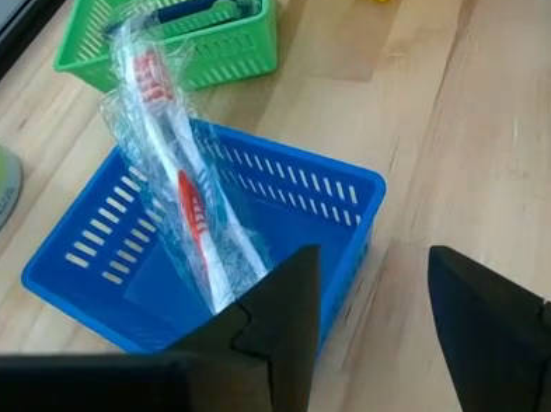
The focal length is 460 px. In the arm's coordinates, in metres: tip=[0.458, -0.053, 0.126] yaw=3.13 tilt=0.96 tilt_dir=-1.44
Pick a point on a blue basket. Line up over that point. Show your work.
Blue basket: at (100, 271)
Going straight down, the gripper lands at: (410, 379)
Error right in the picture ~ -0.165 m
Error up in the picture ~ 0.058 m
Picture right, in the arm's axes = (cos(yaw), sin(yaw)) = (cos(3.13), sin(3.13)) = (-1.000, 0.012)
Picture up, in the arm's axes = (-sin(yaw), cos(yaw)) = (-0.012, -1.000)
Move = error right * picture right + error up * picture up = -0.165 * (-1.000, 0.012) + 0.058 * (-0.012, -1.000) = (0.164, -0.060) m
Goal = tip + move = (0.458, -0.053) + (0.164, -0.060) = (0.622, -0.113) m
Length of the move = sqrt(0.164**2 + (-0.060)**2) = 0.175 m
Lined up to begin with (within 0.02 m)? 0.175 >= 0.02, so no
